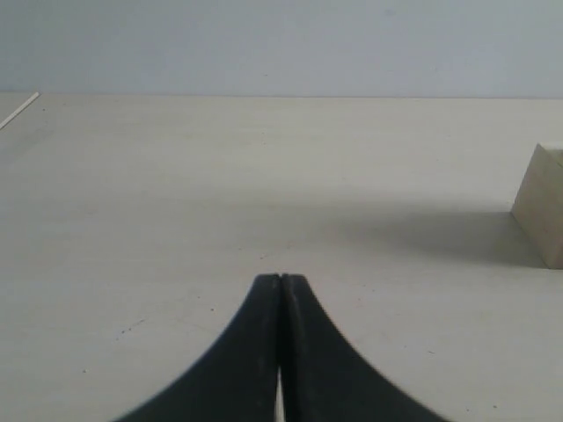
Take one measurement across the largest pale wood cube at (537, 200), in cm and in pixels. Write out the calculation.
Actual size ≈ 8.8 cm
Edges: (537, 146), (537, 246)
Size in pixels = 246 - 146 = 100 px
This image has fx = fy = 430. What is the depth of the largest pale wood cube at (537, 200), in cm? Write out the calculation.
Depth = focal length × actual size / size in pixels = 430 × 8.8 / 100 = 37.8 cm
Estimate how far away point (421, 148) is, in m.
0.54
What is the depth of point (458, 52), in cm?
62.9
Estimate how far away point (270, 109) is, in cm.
63.1
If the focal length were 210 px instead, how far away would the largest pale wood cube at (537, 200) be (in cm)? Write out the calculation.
Depth = focal length × actual size / size in pixels = 210 × 8.8 / 100 = 18.5 cm
